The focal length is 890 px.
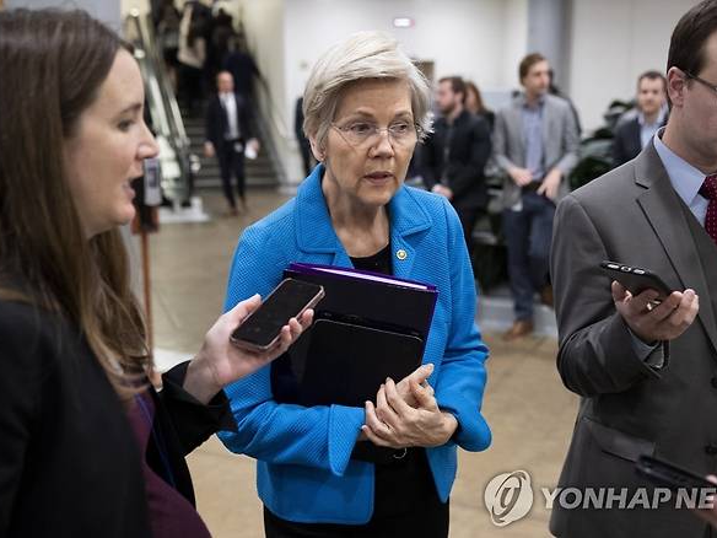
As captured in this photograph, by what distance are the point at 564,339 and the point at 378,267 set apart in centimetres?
43

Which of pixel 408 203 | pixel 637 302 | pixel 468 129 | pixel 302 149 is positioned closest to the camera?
pixel 637 302

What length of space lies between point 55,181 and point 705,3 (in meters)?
1.35

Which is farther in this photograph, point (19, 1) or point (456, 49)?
point (456, 49)

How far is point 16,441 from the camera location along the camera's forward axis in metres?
1.05

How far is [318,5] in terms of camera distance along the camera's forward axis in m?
15.2

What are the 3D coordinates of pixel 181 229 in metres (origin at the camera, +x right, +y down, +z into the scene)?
(-2.30, -0.52, 11.48)

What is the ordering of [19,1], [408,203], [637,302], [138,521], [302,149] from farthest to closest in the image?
[302,149] > [19,1] > [408,203] > [637,302] > [138,521]

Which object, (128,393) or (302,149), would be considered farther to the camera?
(302,149)

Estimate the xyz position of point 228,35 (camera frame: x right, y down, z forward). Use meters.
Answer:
(-2.35, -4.24, 16.05)

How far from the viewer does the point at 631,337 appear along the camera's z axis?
1.68 m

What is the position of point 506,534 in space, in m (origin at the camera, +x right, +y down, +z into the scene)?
(0.60, 1.09, 3.61)

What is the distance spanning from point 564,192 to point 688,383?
4862 mm

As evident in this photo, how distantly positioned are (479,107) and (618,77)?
247 inches

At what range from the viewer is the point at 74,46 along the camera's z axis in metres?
1.18

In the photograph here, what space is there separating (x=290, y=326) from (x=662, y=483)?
639 mm

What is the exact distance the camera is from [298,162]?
1542 centimetres

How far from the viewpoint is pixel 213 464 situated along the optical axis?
4.38 metres

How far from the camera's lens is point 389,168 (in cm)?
185

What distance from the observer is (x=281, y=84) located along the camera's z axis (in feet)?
51.0

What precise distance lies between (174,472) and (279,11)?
48.7ft

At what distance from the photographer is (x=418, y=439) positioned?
172cm
